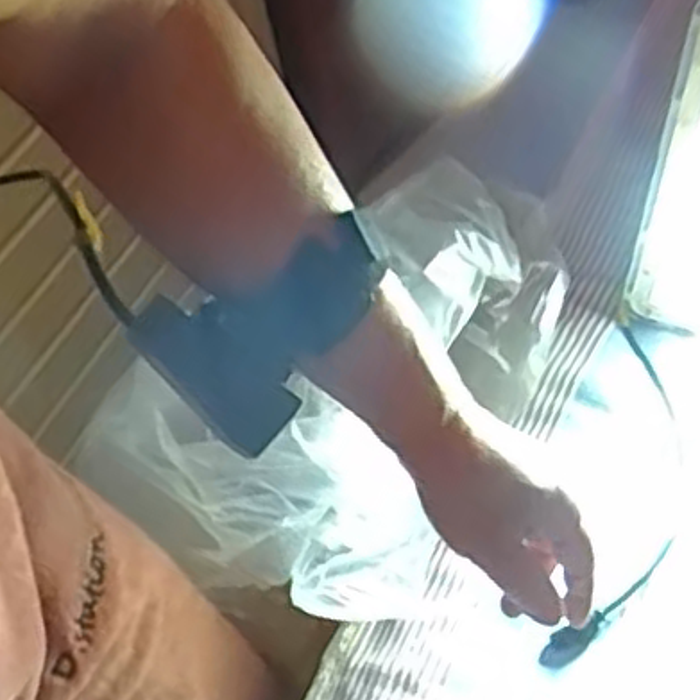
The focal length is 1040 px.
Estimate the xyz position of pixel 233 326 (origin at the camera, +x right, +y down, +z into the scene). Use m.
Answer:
(-0.044, -0.008, 0.428)

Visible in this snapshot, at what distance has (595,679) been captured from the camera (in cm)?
63.3

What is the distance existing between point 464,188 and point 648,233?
0.147 meters

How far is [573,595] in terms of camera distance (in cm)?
49.7

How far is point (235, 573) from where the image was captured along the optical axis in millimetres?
649

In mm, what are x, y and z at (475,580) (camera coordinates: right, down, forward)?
(85, 156, 682)

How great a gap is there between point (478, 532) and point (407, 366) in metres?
0.085

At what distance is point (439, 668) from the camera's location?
0.649 m

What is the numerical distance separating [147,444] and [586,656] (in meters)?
0.305

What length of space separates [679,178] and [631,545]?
262 millimetres

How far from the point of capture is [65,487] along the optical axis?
1.868ft

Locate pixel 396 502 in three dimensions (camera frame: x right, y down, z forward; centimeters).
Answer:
(2.6, 8.2, 55.2)

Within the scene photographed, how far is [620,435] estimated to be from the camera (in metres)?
0.736

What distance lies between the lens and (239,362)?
43.0 centimetres

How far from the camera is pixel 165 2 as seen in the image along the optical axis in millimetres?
359

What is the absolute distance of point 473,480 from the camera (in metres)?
0.456
